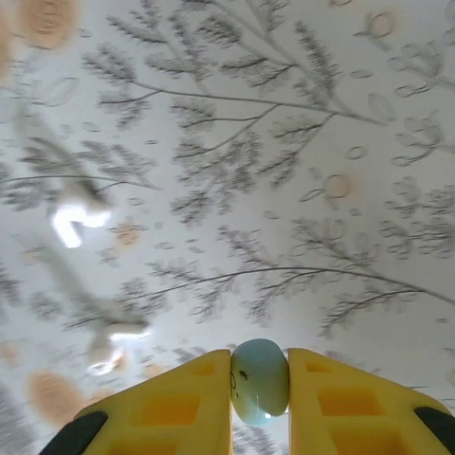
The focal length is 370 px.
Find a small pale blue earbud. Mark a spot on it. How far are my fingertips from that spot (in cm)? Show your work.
Where the fingertips would meet: pixel (259, 368), depth ≈ 9.3 cm
Small pale blue earbud: pixel (259, 374), depth ≈ 8.4 cm
Forward = object depth − fingertip depth = 8.4 − 9.3 = -0.9 cm
Right of the fingertips ≈ 0.0 cm
Down from the fingertips ≈ -0.2 cm
Straight-line distance = √(forward² + right² + down²) = √((-0.9)² + 0.0² + (-0.2)²) = 0.9 cm
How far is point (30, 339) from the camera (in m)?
0.207
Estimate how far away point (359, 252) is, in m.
0.142
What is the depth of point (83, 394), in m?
0.208
